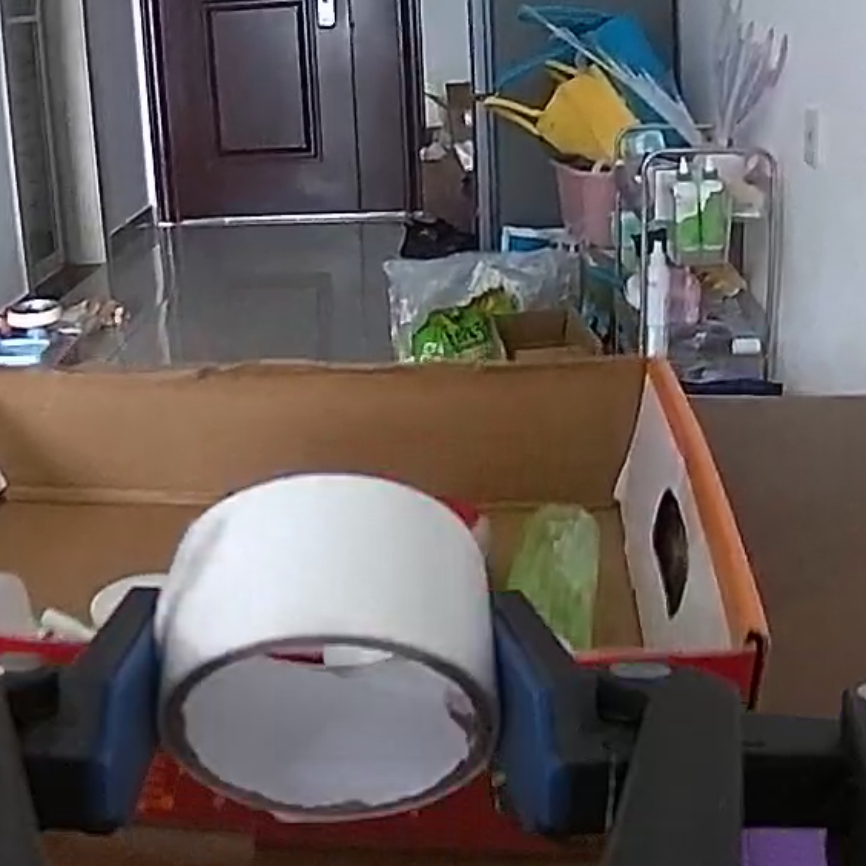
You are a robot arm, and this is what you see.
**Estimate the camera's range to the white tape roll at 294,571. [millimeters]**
approximately 121 millimeters

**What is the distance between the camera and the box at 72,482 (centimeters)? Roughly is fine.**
approximately 53 centimeters

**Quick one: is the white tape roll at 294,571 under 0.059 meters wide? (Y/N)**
Y

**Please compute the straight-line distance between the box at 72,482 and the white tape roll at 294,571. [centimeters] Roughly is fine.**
approximately 42 centimeters

